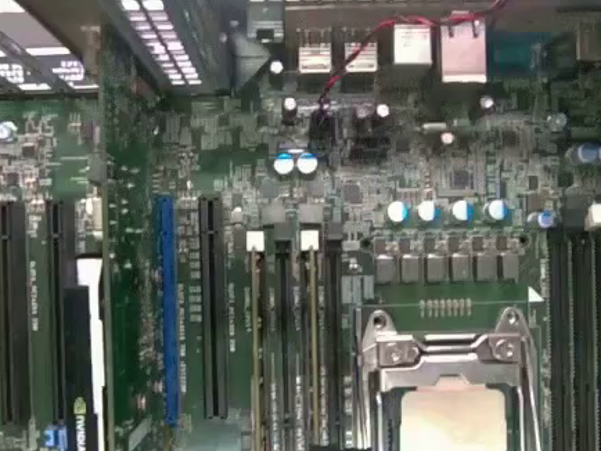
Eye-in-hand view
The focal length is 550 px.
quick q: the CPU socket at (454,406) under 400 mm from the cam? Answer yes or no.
yes
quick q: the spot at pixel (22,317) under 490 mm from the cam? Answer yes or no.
yes
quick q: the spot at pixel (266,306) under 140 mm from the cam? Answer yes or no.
no
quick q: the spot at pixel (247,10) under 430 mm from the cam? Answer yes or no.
yes
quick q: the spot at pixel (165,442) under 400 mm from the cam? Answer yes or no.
yes
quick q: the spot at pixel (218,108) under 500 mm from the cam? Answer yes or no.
yes
